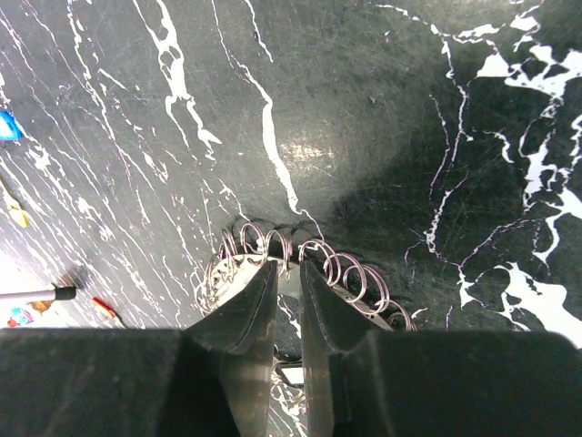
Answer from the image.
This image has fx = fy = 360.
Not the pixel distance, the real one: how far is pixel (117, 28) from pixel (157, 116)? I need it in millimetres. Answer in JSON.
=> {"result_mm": 39}
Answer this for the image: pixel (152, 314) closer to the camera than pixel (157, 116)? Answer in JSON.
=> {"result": false}
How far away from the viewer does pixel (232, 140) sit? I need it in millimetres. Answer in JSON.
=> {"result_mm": 155}
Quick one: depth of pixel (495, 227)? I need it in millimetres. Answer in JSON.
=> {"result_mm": 111}
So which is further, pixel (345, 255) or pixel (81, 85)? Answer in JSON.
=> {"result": "pixel (81, 85)"}
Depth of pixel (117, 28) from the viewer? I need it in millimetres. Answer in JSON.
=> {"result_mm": 154}
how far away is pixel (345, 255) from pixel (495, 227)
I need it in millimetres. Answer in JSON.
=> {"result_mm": 61}
